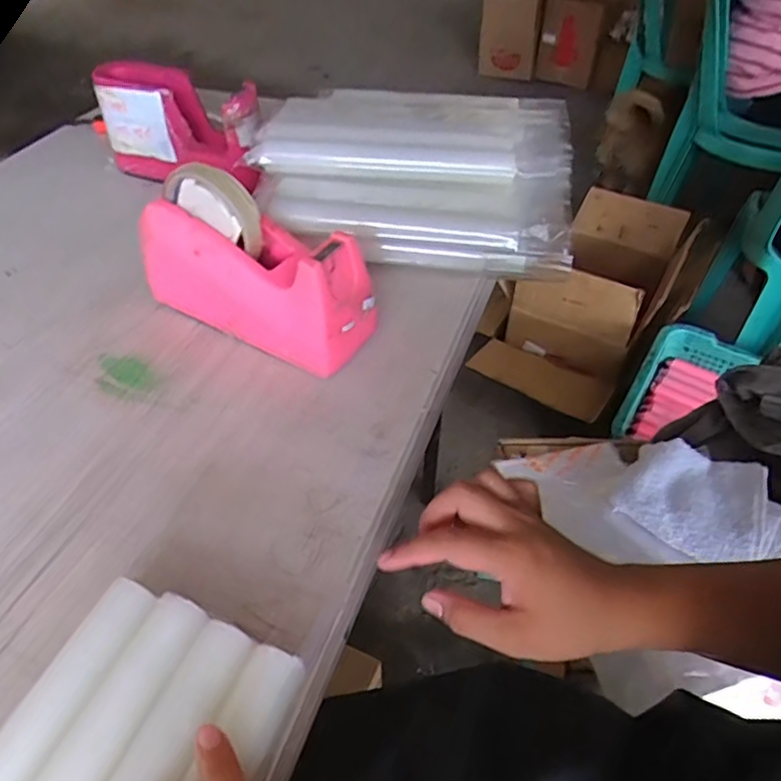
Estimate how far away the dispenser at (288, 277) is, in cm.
46.5
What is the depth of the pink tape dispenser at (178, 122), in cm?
62.1
